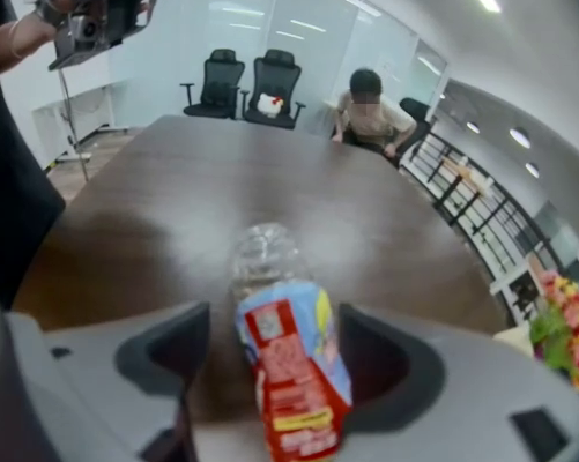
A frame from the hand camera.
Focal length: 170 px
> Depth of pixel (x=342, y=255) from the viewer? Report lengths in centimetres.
22.1 centimetres
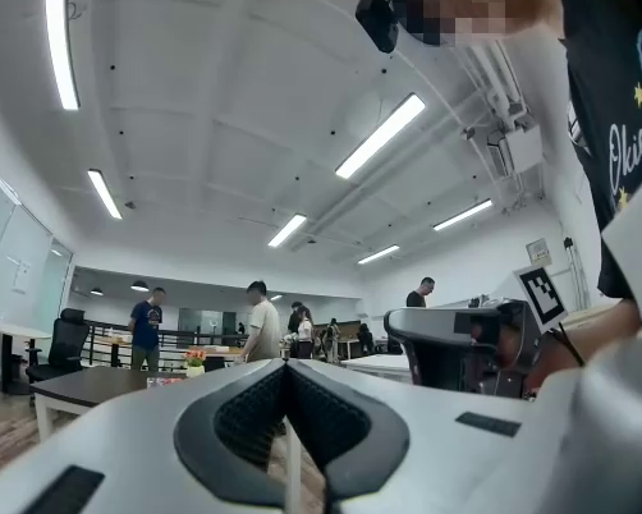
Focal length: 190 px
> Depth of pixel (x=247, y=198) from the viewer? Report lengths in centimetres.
354.7 centimetres
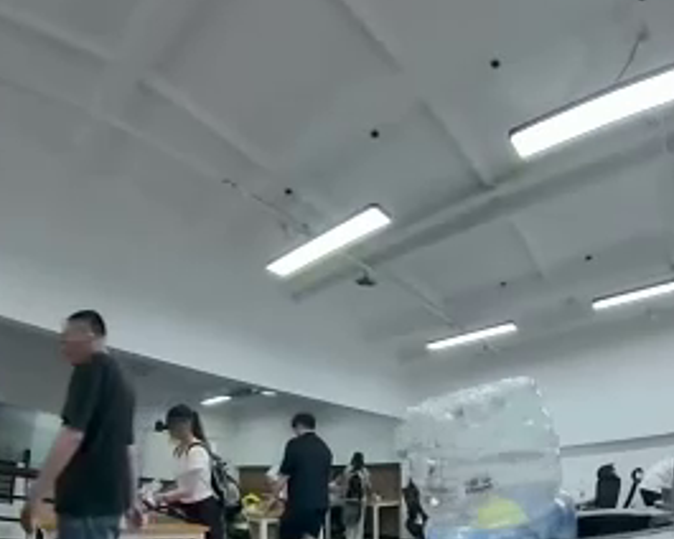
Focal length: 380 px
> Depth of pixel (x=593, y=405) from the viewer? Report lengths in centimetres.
410.6 centimetres
